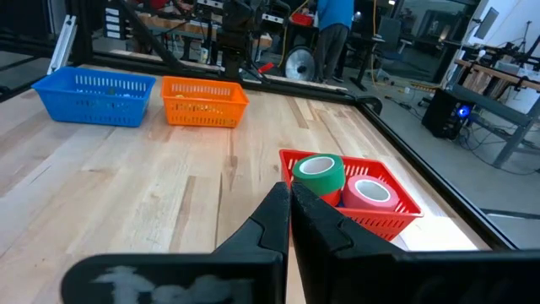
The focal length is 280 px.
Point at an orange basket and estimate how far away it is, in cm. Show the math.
Position in the image: (203, 102)
Edge pixels: (164, 100), (245, 106)
Span in the image = sqrt((245 - 164)^2 + (106 - 100)^2) = 81 px
True span ≈ 13.7 cm
Depth = focal length * true span / span in the image = 280 * 13.7 / 81 = 47.4 cm
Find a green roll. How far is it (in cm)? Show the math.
Position in the image: (319, 170)
Edge pixels: (294, 181), (343, 169)
Span in the image = sqrt((343 - 294)^2 + (181 - 169)^2) = 50 px
True span ≈ 5.9 cm
Depth = focal length * true span / span in the image = 280 * 5.9 / 50 = 33.0 cm
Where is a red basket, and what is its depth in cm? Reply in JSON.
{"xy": [385, 223], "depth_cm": 30.3}
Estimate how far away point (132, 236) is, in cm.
27.1
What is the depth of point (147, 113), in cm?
50.2
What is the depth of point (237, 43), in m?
0.680
